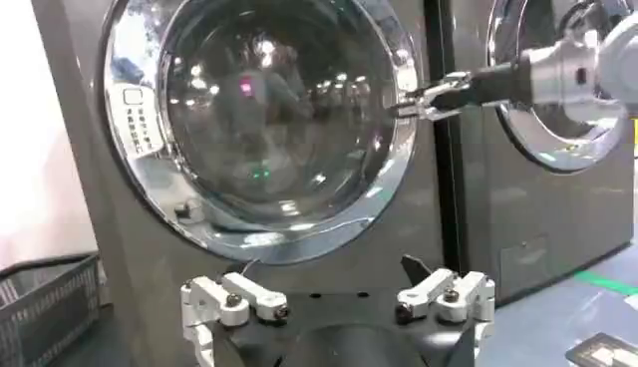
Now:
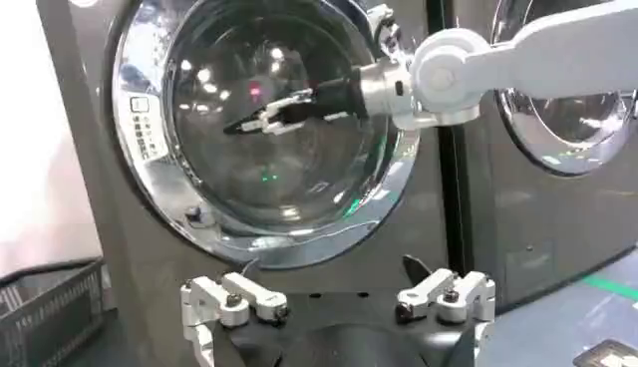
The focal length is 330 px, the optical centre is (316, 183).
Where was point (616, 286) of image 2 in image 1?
[608, 282]
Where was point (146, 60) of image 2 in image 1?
[138, 51]
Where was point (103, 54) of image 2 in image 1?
[96, 46]
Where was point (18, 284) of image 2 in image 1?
[15, 278]
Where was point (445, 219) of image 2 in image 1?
[440, 215]
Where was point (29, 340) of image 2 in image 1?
[24, 333]
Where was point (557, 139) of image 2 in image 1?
[553, 135]
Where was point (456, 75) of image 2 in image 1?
moved
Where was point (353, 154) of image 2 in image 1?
[348, 151]
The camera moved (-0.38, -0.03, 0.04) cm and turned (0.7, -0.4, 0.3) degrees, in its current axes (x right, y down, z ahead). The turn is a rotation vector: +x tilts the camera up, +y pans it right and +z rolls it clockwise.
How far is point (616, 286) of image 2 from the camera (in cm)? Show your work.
In image 1: (608, 282)
Lens distortion: small
With the camera's turn undone = (608, 282) rotated by (-0.7, 0.4, -0.3) degrees = (614, 285)
Shift in x = 614 − 616 = -2 px, too small to triangulate
Estimated depth ≈ 80.7 cm
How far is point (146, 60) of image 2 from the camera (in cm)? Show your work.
In image 1: (138, 51)
Lens distortion: small
With the camera's turn undone = (138, 51) rotated by (-0.7, 0.4, -0.3) degrees = (141, 57)
Shift in x = 141 − 146 = -5 px, too small to triangulate
Estimated depth ≈ 49.0 cm
